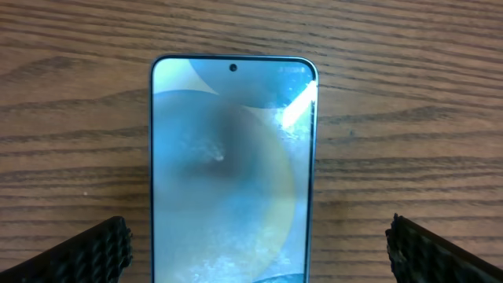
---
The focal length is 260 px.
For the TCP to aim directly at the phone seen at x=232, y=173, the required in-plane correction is 0.8 centimeters to the left and 0.8 centimeters up.
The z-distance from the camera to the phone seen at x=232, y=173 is 11.6 centimeters.
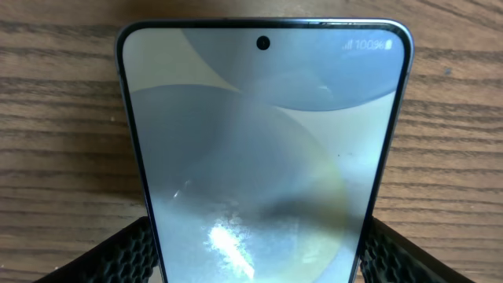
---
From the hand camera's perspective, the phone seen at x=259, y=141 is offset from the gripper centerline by 4.0 centimeters up.
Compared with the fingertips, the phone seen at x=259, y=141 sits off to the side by 0.3 centimeters to the right.
